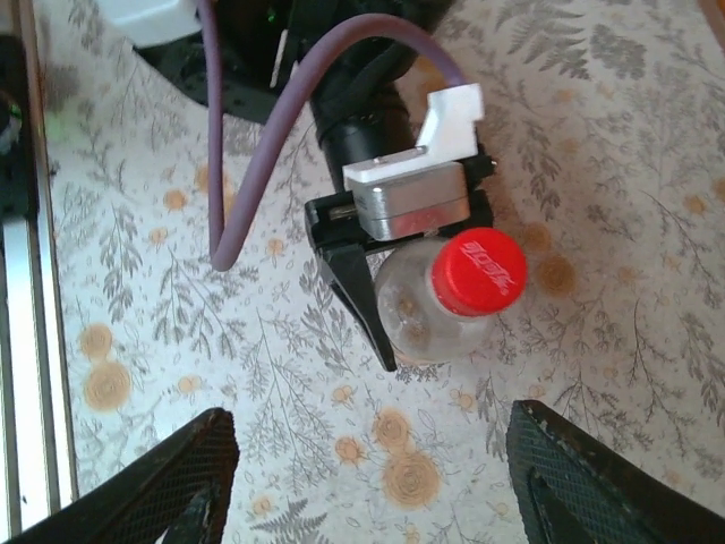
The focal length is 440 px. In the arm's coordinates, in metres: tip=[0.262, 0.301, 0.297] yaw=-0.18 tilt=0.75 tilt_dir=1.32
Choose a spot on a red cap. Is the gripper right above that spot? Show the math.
Red cap: pixel (478, 271)
Going straight down, the gripper lands at: (352, 410)
Offset right in the image ≈ 0.037 m
Offset up in the image ≈ 0.045 m
Image right, in the arm's axes = (cos(yaw), sin(yaw)) = (cos(-0.18), sin(-0.18)) = (0.984, -0.179)
Image up, in the arm's axes = (-sin(yaw), cos(yaw)) = (0.179, 0.984)
Move = offset right · image right + offset up · image up = 0.037 · (0.984, -0.179) + 0.045 · (0.179, 0.984) = (0.044, 0.038) m
Target = tip + move = (0.262, 0.301) + (0.044, 0.038) = (0.306, 0.339) m
Length of the move = √(0.044² + 0.038²) = 0.058 m
Lined up (within 0.02 m)? 0.058 ≥ 0.02, so no
